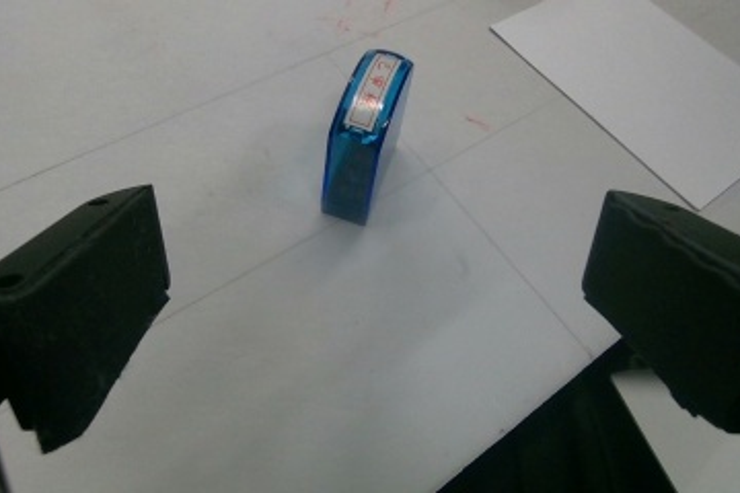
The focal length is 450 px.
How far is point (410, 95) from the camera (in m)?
0.233
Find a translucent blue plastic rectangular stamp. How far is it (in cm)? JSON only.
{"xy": [364, 128], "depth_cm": 15.3}
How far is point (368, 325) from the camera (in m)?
0.177
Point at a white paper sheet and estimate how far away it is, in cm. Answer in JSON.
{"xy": [683, 107], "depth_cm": 24.1}
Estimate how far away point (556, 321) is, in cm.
18.3
